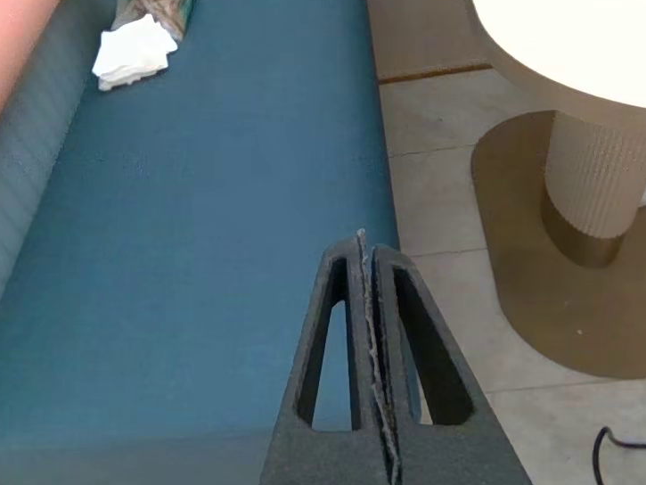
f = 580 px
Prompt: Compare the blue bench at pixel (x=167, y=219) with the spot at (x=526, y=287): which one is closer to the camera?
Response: the blue bench at pixel (x=167, y=219)

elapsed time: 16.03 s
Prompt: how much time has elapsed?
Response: 16.03 seconds have elapsed.

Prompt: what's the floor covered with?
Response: light-coloured tiles

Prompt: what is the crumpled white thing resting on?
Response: it's resting on the blue padded seat.

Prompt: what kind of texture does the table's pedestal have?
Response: vertical ridges

